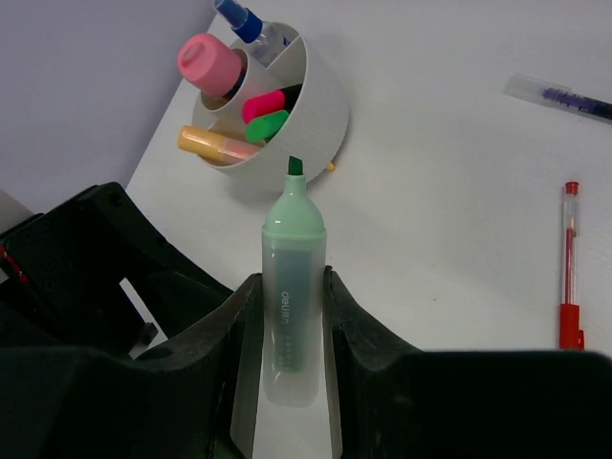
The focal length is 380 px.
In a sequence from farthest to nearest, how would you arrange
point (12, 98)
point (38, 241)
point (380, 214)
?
1. point (12, 98)
2. point (380, 214)
3. point (38, 241)

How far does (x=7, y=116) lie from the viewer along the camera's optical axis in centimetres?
50.7

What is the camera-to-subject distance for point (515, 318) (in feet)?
0.846

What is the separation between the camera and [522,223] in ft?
0.886

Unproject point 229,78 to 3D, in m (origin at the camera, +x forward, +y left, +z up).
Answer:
(0.306, 0.064, 0.125)

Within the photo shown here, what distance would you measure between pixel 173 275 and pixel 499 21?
33.2 centimetres

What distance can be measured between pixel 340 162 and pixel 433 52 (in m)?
0.132

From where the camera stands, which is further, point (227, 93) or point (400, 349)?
point (227, 93)

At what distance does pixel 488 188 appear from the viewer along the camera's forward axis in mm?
290

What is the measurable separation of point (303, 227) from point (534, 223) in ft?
0.692

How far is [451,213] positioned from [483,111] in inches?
3.50

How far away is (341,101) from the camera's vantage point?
1.149 ft

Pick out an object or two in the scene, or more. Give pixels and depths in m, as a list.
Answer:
- mint-green marker (293, 225): 0.130 m
- pink marker (211, 62): 0.292 m
- white cup (320, 106): 0.322 m

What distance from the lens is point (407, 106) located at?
350 millimetres

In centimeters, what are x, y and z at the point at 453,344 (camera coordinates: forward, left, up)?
(27.6, -10.7, -8.2)

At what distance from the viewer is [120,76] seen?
1.883ft

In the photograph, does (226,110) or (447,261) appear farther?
(226,110)

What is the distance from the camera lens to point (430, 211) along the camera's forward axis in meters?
0.312
